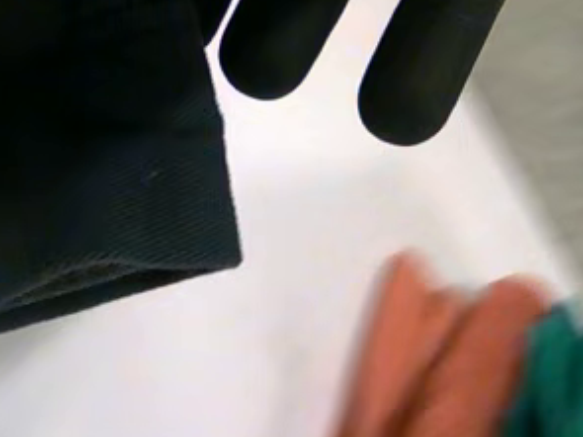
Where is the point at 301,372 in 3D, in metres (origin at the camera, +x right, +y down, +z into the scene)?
(0.003, 0.061, 0.324)

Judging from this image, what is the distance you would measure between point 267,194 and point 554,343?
0.456 feet

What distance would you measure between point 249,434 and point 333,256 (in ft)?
0.369

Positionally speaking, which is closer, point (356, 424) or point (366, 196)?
point (356, 424)

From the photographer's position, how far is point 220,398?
281 mm

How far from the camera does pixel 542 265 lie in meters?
0.627

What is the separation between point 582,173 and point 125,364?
0.488 metres

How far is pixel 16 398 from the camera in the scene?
21.4 cm

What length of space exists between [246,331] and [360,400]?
0.060 m

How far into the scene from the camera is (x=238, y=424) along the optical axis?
0.283 meters

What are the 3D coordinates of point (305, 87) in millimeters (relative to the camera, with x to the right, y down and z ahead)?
(7, -70, 419)

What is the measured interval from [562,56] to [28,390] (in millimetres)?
511

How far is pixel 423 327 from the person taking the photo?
0.388 metres

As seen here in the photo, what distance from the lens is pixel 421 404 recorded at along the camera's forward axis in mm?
332

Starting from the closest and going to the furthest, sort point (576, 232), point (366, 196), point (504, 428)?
1. point (504, 428)
2. point (366, 196)
3. point (576, 232)

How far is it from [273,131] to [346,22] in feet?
0.517

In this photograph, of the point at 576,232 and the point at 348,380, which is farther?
the point at 576,232

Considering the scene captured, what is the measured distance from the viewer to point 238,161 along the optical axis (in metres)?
0.340

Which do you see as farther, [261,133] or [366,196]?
[366,196]

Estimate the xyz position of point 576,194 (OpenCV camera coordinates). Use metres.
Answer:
(0.220, -0.021, 0.654)

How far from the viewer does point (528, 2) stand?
1.985ft

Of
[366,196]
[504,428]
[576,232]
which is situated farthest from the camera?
[576,232]

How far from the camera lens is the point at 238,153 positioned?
0.342 metres
